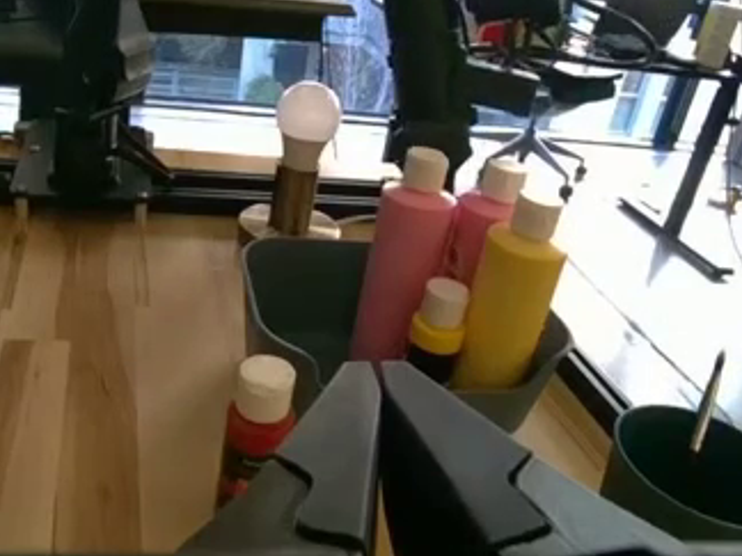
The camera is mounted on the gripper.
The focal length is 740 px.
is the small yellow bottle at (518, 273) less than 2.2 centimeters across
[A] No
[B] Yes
A
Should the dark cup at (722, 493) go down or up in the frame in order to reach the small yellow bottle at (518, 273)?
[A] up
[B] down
A
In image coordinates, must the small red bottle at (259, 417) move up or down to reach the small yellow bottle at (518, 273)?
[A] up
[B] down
A
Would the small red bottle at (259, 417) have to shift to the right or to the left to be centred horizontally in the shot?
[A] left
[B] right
B
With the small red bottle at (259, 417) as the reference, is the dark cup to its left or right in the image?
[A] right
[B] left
A
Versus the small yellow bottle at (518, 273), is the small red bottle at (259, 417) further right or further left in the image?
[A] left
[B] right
A
